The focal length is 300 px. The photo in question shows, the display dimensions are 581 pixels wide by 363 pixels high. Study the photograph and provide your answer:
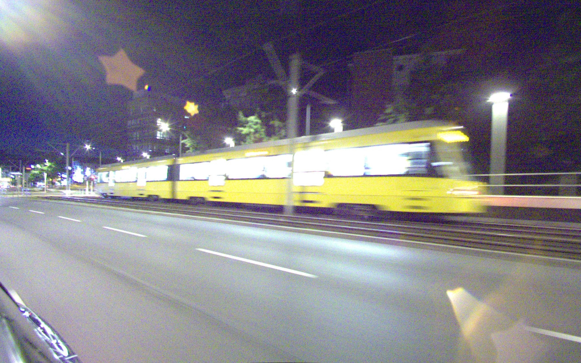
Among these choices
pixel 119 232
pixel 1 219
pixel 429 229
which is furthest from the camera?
pixel 1 219

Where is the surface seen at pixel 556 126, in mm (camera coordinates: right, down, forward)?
(21659, -4179, 24150)

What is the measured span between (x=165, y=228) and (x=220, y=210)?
30.3 feet

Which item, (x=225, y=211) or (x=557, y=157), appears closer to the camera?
(x=225, y=211)

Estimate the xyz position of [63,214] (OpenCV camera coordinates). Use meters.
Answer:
(-12.29, 1.79, 16.67)

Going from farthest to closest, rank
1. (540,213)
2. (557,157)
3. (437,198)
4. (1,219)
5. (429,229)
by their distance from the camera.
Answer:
(557,157), (1,219), (540,213), (437,198), (429,229)

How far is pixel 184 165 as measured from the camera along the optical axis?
852 inches

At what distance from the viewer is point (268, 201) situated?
15.8 metres

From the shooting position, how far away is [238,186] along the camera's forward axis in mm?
17358

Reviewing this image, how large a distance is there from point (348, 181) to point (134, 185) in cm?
2185

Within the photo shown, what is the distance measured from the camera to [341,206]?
44.0 feet

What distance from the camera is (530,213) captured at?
11276 millimetres

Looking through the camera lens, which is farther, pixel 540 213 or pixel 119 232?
pixel 540 213

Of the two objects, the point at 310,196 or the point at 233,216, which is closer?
the point at 310,196

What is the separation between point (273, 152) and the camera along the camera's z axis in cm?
1567

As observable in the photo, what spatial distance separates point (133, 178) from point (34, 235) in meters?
21.6

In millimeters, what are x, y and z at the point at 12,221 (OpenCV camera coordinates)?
(-12252, 1794, 13546)

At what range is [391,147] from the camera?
1352cm

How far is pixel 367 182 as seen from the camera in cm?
1201

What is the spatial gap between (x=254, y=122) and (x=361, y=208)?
26018mm

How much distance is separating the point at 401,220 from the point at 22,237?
496 inches

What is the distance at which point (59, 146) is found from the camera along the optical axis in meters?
40.2

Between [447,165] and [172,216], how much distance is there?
11455 mm
